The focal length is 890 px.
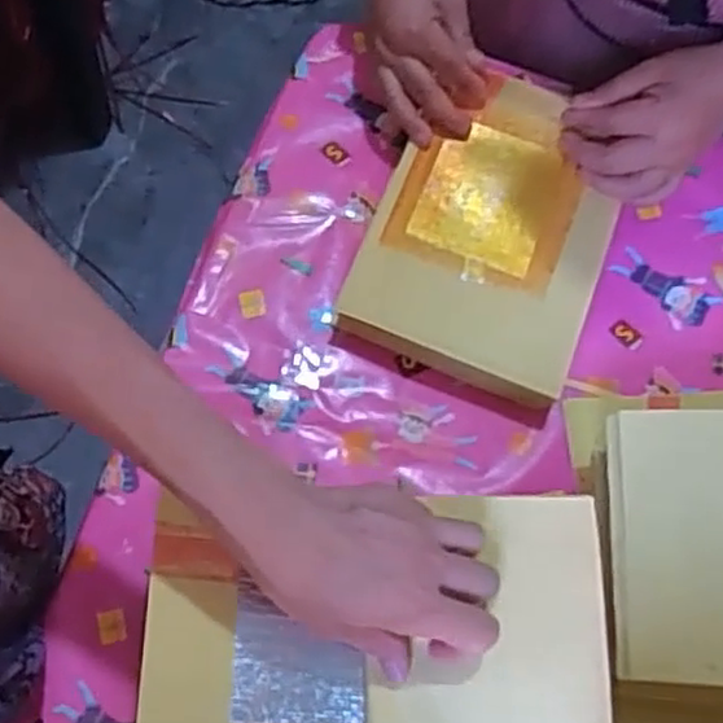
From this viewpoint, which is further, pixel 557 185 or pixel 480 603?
pixel 557 185

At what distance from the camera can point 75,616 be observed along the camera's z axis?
567 millimetres

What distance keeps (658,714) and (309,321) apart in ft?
1.136

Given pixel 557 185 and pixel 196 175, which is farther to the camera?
pixel 196 175

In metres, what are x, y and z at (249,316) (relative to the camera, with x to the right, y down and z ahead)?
(-0.084, -0.033, 0.651)

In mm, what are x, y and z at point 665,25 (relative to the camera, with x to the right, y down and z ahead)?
(219, -247, 689)

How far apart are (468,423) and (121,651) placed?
288 millimetres

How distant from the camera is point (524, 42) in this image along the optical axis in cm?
78.0

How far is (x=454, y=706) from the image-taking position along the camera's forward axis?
454mm

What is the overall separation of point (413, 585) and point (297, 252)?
1.066 feet

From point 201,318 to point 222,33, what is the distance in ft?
3.875

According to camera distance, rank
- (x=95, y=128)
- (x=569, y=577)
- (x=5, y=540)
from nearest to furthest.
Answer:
(x=569, y=577) < (x=5, y=540) < (x=95, y=128)

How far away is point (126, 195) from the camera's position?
1536 millimetres

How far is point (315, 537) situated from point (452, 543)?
79 millimetres

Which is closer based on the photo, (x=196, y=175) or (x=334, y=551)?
(x=334, y=551)

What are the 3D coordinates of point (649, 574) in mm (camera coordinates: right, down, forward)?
(171, 129, 559)

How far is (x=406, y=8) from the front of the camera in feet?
2.088

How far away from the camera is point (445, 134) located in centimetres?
68.4

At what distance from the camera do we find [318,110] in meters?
0.715

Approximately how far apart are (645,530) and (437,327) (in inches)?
7.30

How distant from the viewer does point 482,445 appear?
2.114 feet

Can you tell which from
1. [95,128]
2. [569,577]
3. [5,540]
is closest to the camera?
[569,577]

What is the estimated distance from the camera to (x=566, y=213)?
66.7cm
